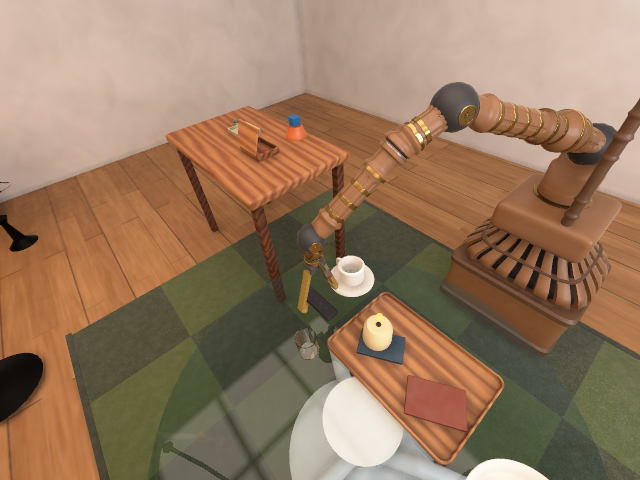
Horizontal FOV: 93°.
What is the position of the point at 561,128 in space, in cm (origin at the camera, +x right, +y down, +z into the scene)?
(76.1, -35.2, 95.1)

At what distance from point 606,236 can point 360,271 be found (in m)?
1.951

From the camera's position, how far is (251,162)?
150.5cm

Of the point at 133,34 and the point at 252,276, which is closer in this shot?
the point at 252,276

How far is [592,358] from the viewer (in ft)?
4.804

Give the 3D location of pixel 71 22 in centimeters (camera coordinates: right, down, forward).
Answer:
(-215.4, -188.6, 261.6)

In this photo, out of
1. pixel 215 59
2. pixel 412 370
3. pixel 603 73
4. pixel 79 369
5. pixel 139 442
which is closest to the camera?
pixel 412 370

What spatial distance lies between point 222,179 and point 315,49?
339.0cm

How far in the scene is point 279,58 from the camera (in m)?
4.001

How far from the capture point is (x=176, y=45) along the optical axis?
319.1cm

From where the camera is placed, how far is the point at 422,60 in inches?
115.97

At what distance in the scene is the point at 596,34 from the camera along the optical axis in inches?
78.05

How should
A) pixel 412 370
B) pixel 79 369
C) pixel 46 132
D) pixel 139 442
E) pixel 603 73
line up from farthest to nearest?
1. pixel 46 132
2. pixel 603 73
3. pixel 79 369
4. pixel 139 442
5. pixel 412 370

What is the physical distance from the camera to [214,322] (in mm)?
1758

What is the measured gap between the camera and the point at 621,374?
4.605 ft

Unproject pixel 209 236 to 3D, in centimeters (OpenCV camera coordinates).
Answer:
(-85.1, -2.7, 232.5)

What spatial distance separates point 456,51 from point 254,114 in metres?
1.980

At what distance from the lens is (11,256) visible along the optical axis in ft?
7.609

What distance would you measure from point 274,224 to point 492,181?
1.882 m

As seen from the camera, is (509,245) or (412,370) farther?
(509,245)

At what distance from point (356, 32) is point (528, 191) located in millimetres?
2977

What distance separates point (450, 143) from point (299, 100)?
2260 mm
